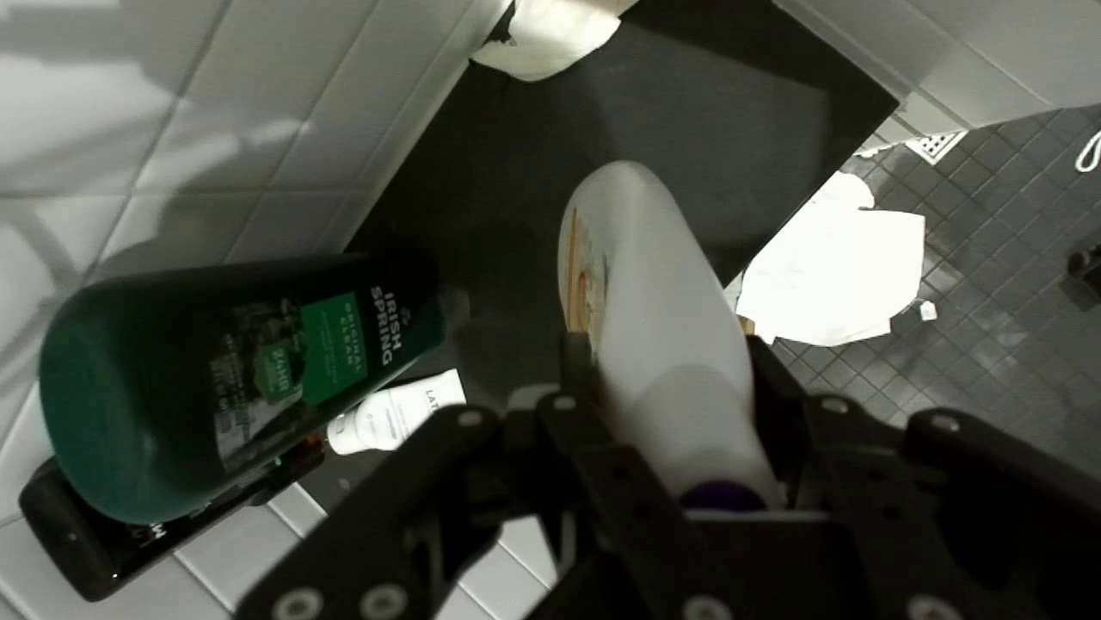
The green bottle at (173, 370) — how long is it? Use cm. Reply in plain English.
About 17.4 cm, I think.
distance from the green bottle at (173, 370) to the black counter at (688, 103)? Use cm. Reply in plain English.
My estimate is 28.3 cm.
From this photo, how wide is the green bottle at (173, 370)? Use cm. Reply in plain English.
Approximately 8.2 cm.
